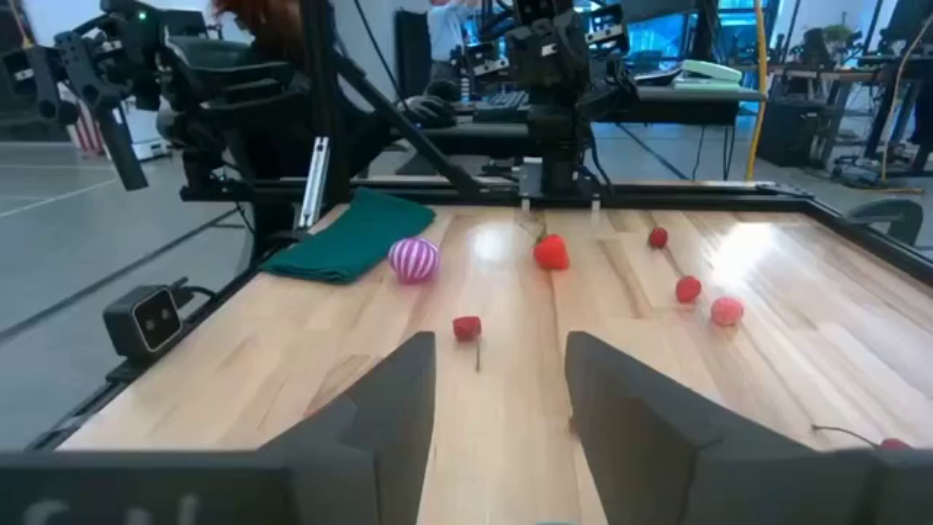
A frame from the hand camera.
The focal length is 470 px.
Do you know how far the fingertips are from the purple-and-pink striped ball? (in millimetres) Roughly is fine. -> about 399 millimeters
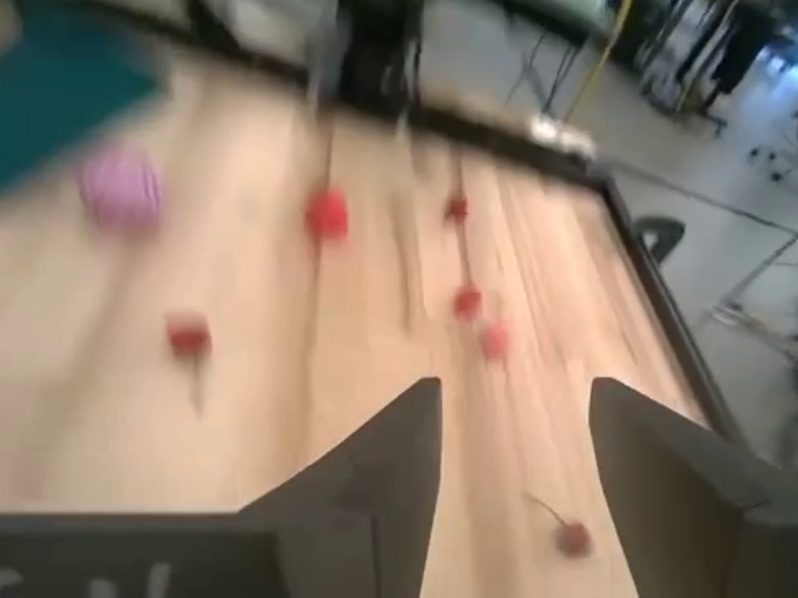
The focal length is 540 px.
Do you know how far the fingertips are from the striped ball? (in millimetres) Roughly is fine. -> about 387 millimeters
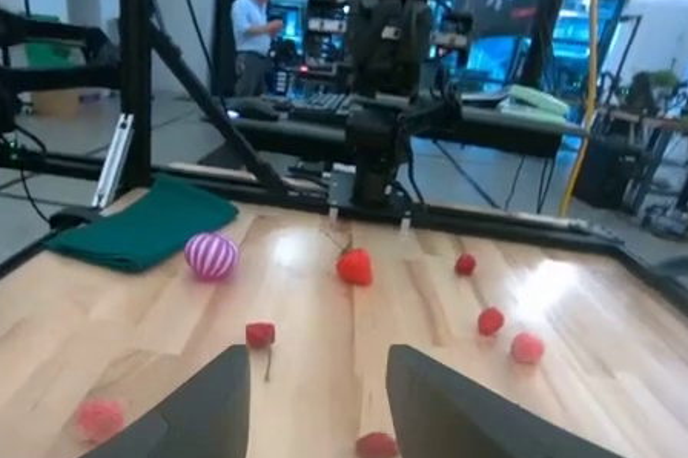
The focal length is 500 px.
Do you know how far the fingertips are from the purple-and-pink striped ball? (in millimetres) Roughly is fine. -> about 400 millimeters
